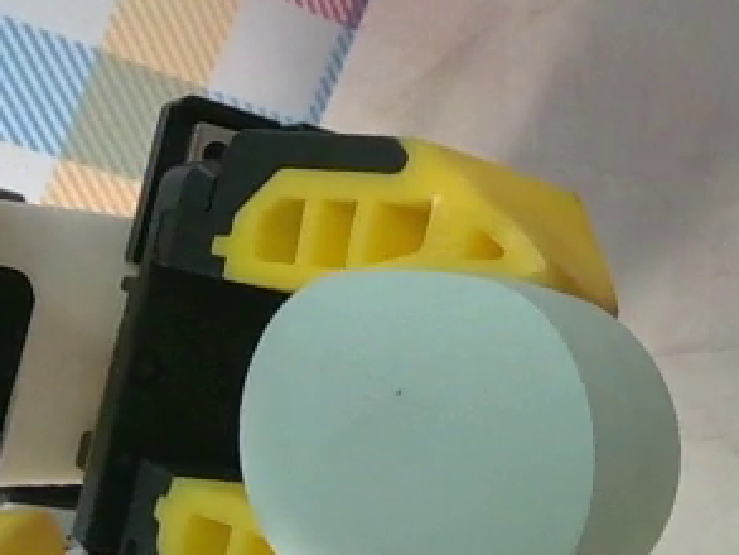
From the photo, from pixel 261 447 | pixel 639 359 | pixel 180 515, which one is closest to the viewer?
pixel 639 359

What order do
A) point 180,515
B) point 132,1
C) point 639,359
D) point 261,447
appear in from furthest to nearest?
point 132,1
point 180,515
point 261,447
point 639,359

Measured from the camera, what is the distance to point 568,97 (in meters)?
0.50

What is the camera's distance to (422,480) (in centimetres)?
11.7

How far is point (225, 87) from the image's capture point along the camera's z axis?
2.592 ft

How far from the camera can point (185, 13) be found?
75.7 cm

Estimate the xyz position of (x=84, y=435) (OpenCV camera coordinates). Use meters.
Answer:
(-0.053, 0.029, 0.193)

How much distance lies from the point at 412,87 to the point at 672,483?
0.56m

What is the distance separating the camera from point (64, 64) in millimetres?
738

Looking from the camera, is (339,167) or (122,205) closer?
(339,167)

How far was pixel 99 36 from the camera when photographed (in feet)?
2.43

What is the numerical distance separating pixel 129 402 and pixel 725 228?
287 mm

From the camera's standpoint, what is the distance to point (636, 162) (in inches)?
17.66

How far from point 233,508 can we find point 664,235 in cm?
31.1

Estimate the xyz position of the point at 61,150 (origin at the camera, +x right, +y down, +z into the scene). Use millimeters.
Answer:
(-230, -97, 761)

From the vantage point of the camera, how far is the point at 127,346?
18.2 centimetres

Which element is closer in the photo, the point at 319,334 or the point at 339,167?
the point at 319,334

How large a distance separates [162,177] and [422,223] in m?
0.06

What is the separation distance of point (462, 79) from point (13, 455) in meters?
0.46

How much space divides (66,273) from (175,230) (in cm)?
2.8

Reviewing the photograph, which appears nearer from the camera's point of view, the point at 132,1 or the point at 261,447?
the point at 261,447

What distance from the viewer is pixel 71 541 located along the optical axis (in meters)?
0.19

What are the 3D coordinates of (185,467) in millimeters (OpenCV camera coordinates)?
(-31, 32, 175)
